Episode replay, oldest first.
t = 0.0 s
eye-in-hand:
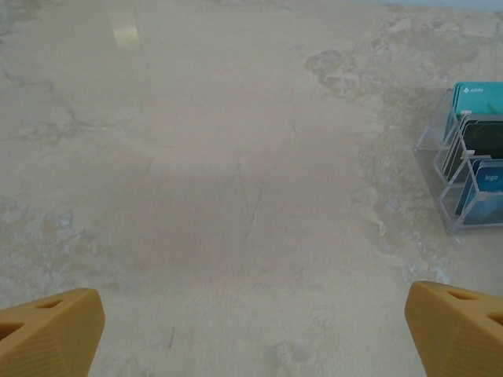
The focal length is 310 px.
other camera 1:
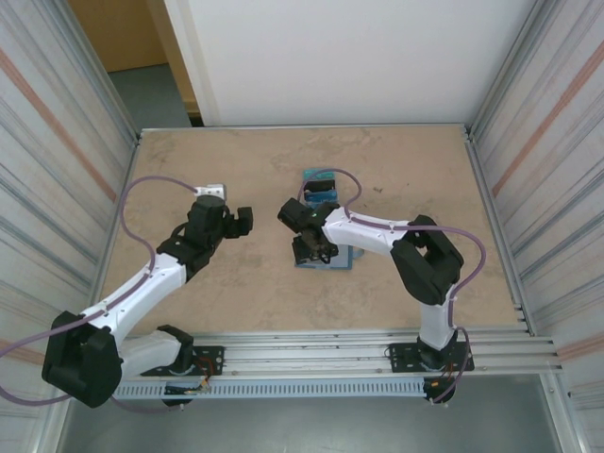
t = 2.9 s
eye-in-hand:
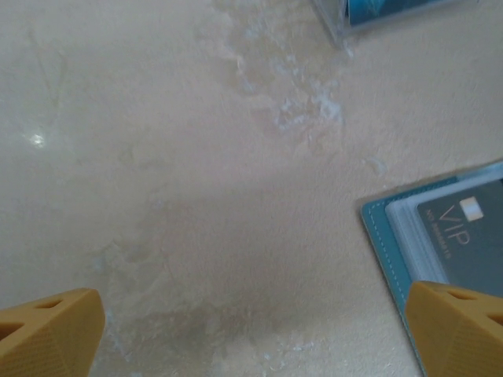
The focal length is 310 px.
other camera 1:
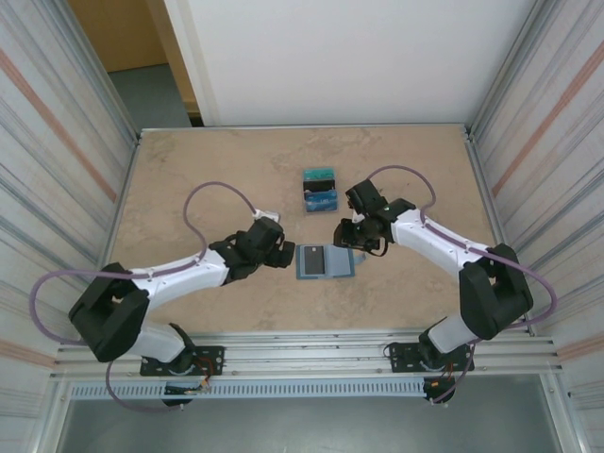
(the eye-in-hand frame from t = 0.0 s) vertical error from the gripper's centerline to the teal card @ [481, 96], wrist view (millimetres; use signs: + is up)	24
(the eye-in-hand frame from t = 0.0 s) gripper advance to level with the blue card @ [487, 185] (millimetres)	166
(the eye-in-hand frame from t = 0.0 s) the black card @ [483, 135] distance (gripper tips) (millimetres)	278
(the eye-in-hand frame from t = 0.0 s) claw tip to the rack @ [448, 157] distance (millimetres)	267
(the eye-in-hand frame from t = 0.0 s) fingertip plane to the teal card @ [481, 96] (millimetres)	215
